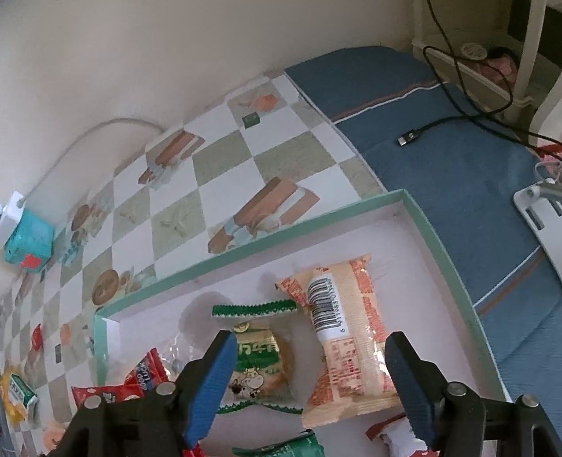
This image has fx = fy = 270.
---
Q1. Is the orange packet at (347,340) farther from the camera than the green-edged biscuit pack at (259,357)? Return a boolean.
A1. False

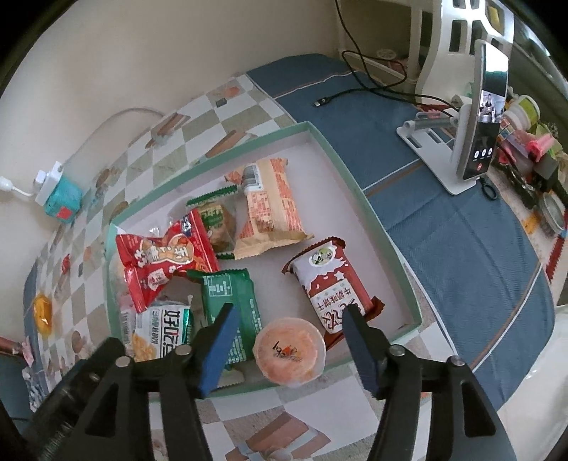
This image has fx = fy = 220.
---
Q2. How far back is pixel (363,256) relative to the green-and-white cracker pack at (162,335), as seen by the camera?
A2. 0.041 meters.

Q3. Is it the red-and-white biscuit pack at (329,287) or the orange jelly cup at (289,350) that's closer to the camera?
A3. The orange jelly cup.

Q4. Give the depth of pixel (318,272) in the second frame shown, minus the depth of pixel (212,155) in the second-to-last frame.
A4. -0.140 meters.

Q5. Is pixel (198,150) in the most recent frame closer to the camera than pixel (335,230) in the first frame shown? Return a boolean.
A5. False

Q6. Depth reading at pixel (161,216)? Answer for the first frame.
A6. 0.277 meters.

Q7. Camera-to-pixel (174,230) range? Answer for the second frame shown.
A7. 0.173 meters.

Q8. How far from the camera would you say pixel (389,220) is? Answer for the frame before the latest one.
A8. 0.193 meters.

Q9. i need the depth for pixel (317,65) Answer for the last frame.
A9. 0.316 meters.

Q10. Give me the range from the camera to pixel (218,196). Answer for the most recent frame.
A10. 0.208 meters.

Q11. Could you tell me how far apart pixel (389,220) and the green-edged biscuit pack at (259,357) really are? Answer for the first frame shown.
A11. 0.134 meters.

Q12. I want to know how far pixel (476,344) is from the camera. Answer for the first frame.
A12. 0.122 meters.

